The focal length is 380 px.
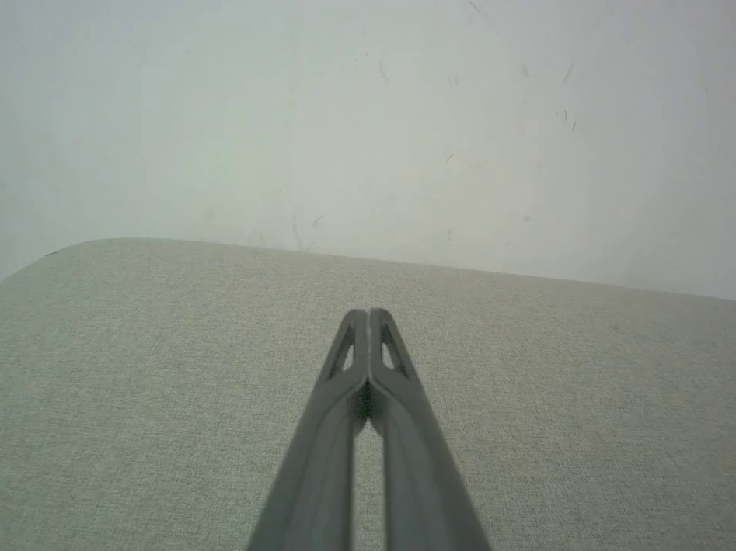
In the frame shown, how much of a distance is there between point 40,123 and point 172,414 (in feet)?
1.916

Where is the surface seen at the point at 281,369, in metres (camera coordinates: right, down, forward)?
(-0.064, 0.070, 0.290)

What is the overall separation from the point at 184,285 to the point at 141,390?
0.484 ft

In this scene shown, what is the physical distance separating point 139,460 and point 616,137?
702 mm

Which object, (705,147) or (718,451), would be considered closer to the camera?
(718,451)

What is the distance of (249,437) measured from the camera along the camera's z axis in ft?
0.790

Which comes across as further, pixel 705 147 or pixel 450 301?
pixel 705 147

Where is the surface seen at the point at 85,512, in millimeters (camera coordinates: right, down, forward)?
(-146, 123, 200)

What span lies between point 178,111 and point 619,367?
2.099 ft

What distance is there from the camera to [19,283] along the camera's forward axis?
0.399 meters

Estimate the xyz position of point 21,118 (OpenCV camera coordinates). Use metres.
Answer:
(-0.522, -0.237, 0.566)

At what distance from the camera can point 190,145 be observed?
1.926ft

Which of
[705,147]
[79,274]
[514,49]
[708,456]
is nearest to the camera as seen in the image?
[708,456]

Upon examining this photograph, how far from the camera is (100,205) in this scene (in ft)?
2.087

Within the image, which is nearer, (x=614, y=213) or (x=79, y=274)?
(x=79, y=274)

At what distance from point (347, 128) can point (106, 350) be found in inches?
16.75

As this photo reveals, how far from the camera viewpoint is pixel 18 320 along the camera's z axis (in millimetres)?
335

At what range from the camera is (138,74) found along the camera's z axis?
0.539 meters

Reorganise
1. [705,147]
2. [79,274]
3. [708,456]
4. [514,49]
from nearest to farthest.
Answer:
[708,456], [79,274], [514,49], [705,147]

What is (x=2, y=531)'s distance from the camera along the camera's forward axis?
7.43 inches

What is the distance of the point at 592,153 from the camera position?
587 millimetres

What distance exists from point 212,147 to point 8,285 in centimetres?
31.4

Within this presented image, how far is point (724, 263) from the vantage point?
0.683 metres
